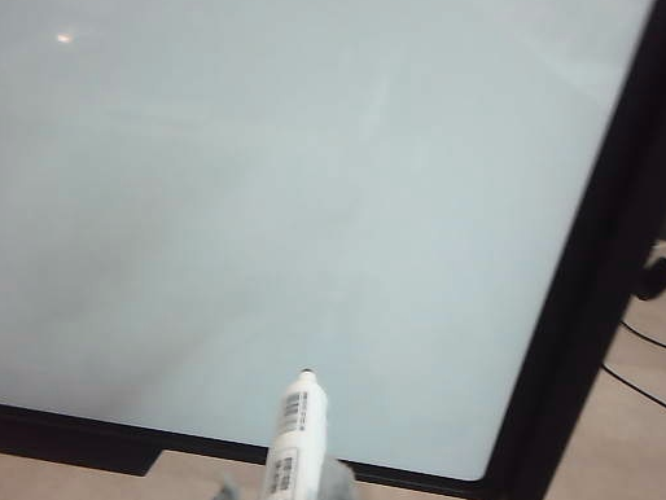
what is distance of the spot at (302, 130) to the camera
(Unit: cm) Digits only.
28.8

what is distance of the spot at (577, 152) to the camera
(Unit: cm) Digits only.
27.7

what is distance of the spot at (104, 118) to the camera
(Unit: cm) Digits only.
29.7

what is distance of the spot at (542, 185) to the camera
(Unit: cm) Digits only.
28.6

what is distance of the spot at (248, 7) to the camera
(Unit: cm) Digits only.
26.6

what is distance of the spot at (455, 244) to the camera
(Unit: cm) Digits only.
30.5

